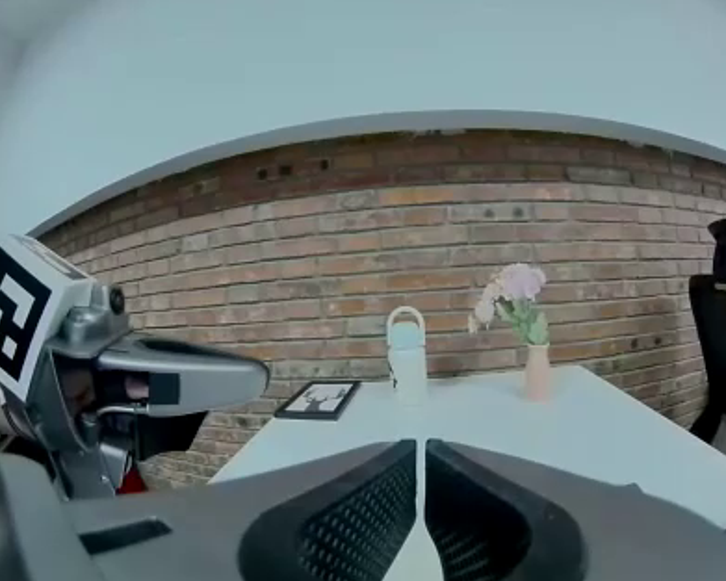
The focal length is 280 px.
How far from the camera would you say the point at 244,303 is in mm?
847

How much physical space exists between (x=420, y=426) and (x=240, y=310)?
0.630 m

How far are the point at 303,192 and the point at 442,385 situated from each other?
0.657m

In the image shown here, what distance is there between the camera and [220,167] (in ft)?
2.794

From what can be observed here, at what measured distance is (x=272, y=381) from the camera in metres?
0.841

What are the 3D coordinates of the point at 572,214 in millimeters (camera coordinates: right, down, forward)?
(583, -229, 639)

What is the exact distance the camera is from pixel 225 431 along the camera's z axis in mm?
892

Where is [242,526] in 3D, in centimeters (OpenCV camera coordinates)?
(-2.8, 4.9, 4.9)

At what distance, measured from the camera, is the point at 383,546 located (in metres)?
0.072

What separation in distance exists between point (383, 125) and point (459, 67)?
0.240 metres

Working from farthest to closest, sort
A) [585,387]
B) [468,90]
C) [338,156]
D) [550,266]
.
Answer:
[338,156], [550,266], [468,90], [585,387]

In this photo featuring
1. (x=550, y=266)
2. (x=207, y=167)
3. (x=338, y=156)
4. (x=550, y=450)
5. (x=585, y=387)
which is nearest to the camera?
(x=550, y=450)

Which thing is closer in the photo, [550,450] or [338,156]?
[550,450]

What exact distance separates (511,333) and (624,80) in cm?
81.7

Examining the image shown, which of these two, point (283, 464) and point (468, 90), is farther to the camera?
point (468, 90)

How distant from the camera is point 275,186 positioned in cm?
81.2

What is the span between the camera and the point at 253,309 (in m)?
0.841

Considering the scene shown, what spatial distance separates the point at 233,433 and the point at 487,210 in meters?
1.075

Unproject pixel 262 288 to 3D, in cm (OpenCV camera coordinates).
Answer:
(-29.7, -0.7, 83.2)

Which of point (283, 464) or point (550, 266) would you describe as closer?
point (283, 464)

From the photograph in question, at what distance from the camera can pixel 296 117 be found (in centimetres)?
64.5

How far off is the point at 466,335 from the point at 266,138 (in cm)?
75.1

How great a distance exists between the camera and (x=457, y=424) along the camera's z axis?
477mm
